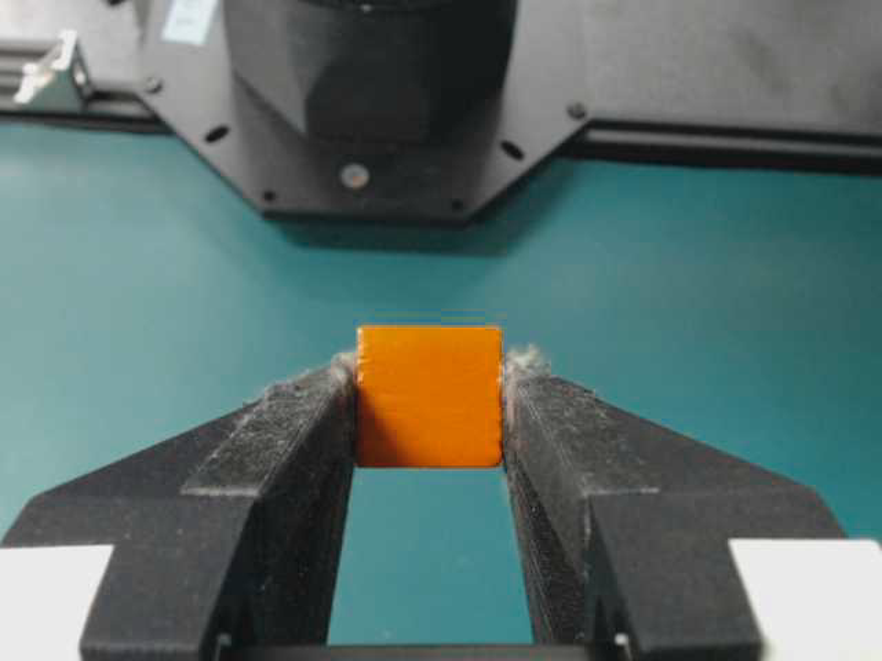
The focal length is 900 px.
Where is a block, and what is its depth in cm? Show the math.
Position in the image: (429, 394)
Opposite edges: (428, 327), (428, 467)
Apparent size = 467 - 327 = 140 px
Physical size ≈ 2.5 cm
Distance from the camera = focal length × physical size / apparent size = 900 × 2.5 / 140 = 16.1 cm
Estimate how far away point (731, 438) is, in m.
0.334
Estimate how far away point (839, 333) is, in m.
0.361
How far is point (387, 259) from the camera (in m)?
0.357
